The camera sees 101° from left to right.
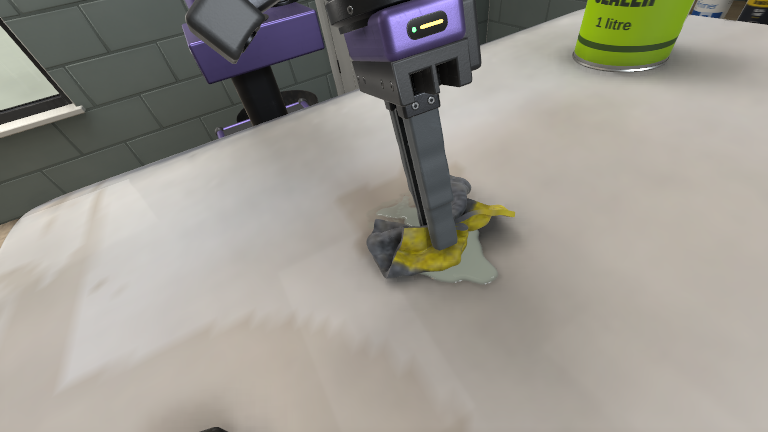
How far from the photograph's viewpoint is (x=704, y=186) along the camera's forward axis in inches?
10.17

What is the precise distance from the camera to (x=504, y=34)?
260.9 cm

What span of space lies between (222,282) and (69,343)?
11.1 centimetres

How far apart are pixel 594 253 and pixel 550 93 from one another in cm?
25.7

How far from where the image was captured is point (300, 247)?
27.1cm

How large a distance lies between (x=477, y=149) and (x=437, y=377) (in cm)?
23.4

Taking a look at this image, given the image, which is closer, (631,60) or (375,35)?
(375,35)

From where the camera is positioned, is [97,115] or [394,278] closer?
[394,278]

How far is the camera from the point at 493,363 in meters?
0.185

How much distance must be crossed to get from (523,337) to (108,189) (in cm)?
46.9

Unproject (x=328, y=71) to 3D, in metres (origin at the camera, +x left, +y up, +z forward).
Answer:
(0.401, 1.045, 2.297)

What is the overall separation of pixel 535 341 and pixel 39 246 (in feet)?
1.504

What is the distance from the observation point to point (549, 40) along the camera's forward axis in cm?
52.6

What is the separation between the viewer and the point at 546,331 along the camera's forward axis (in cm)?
19.4

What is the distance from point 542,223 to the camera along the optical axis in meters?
0.254

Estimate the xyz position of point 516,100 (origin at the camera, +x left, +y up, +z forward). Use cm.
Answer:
(-16.7, 14.5, 39.9)

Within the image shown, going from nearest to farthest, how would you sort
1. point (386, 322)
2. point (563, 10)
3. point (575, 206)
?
point (386, 322)
point (575, 206)
point (563, 10)

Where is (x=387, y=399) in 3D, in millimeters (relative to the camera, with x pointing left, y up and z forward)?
(-2, -103, 179)

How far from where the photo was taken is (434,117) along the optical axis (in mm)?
178

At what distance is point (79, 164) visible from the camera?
1.903 meters

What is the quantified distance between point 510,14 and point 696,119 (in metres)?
2.699

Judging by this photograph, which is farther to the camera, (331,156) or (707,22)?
(707,22)

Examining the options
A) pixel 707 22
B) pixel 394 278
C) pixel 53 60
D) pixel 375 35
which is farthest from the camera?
pixel 53 60
